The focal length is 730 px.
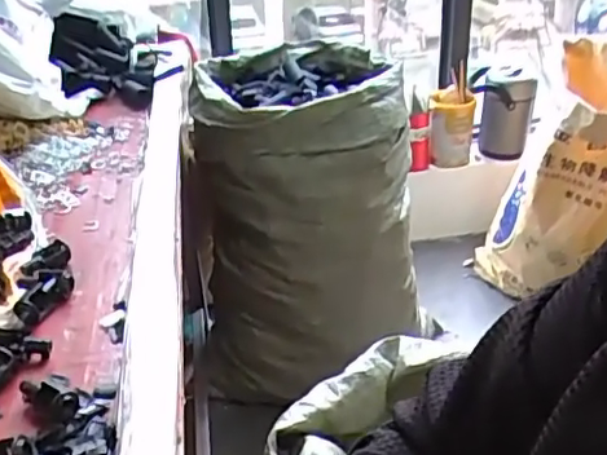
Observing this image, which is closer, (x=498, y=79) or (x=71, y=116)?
(x=71, y=116)

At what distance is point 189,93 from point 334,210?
333 millimetres

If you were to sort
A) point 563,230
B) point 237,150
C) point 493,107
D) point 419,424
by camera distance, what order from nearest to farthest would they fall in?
point 419,424 → point 237,150 → point 563,230 → point 493,107

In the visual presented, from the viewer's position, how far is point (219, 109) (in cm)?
117.7

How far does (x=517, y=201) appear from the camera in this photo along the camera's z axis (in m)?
1.664

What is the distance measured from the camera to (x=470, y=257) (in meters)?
1.913

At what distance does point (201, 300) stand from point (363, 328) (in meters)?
0.418

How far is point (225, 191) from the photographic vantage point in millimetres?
1261

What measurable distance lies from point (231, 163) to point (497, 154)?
0.939m

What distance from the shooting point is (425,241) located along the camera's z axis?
6.386 ft

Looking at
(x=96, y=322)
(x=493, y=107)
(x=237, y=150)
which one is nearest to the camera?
(x=96, y=322)

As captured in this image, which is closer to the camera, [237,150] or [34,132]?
[34,132]

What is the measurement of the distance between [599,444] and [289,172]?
0.978 metres

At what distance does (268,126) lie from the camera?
114.2 centimetres

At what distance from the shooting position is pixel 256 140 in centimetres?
115.2

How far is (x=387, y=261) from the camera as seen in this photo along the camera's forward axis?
1332mm

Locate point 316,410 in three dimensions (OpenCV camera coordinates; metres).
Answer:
(0.013, 0.192, 0.771)

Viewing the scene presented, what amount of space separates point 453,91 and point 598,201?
528mm

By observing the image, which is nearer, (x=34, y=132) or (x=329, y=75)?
(x=34, y=132)

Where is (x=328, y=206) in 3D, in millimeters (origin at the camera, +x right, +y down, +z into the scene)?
(40, -35, 1218)

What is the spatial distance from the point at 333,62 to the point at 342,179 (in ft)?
0.976

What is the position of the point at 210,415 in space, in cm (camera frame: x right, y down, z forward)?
(-18.7, 37.7, 146.3)

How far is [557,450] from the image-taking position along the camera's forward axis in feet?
0.846
